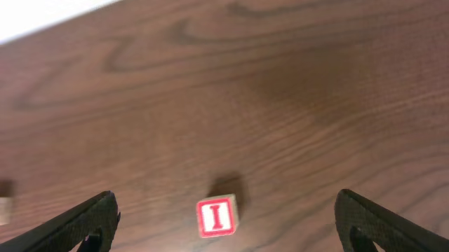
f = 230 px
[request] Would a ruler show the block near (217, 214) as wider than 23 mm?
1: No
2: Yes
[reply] 2
